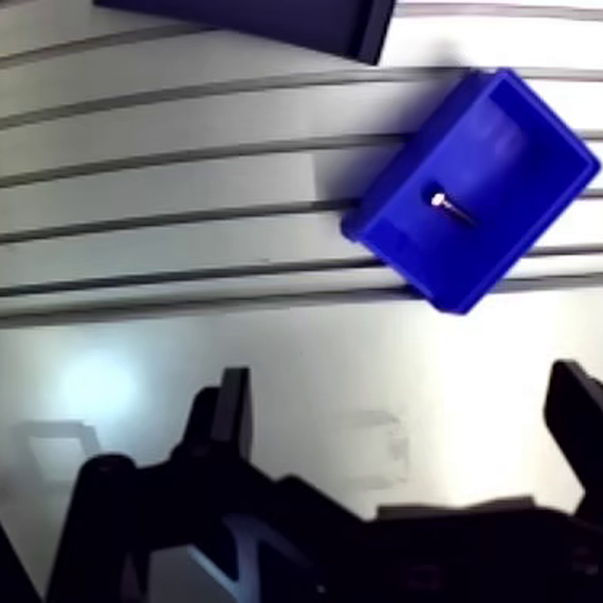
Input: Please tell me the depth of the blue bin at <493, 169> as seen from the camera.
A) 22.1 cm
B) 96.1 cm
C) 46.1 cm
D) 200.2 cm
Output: C)
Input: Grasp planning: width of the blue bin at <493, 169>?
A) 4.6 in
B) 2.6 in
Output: A)
